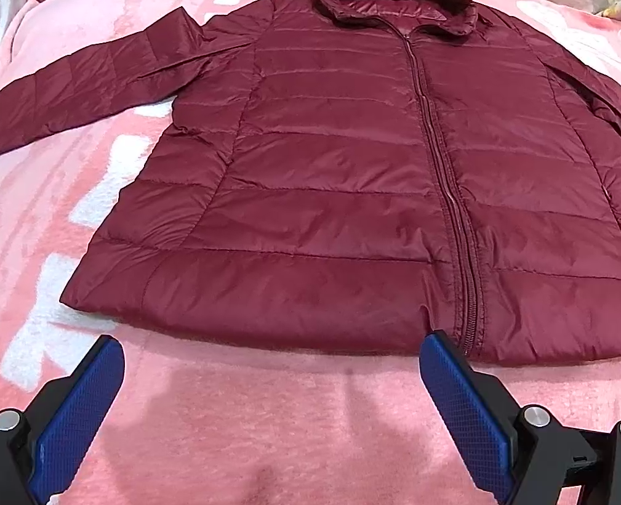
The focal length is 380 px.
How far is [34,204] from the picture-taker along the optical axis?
288 millimetres

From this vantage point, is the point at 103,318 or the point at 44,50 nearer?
the point at 103,318

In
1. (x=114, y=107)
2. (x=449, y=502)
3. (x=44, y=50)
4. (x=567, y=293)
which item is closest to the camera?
(x=449, y=502)

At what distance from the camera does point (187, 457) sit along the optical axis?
18.4 cm

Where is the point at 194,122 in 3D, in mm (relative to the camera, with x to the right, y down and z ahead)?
(-105, -119, 323)

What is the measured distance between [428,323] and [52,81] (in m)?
0.522

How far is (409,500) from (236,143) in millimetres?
287

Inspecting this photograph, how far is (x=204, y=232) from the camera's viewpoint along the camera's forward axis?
0.803 ft

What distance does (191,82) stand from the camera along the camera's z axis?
14.67 inches

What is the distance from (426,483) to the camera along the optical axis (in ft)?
0.571

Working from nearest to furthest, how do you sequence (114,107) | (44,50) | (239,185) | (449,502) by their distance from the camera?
(449,502)
(239,185)
(114,107)
(44,50)

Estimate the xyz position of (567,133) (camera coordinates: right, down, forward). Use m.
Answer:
(0.270, -0.118, 0.316)

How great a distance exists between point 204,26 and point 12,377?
498 millimetres

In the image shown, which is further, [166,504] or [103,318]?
[103,318]

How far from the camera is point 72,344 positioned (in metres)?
0.218

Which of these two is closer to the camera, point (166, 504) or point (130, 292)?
point (166, 504)

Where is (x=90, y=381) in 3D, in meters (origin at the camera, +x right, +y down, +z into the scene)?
(-0.056, 0.035, 0.083)

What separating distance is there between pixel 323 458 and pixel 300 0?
562 millimetres

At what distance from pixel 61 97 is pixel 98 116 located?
0.288 feet

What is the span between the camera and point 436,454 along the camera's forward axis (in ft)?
0.602

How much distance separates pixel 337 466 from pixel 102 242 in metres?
0.212

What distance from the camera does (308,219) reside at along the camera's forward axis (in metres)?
0.244

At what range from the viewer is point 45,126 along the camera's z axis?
0.352 meters
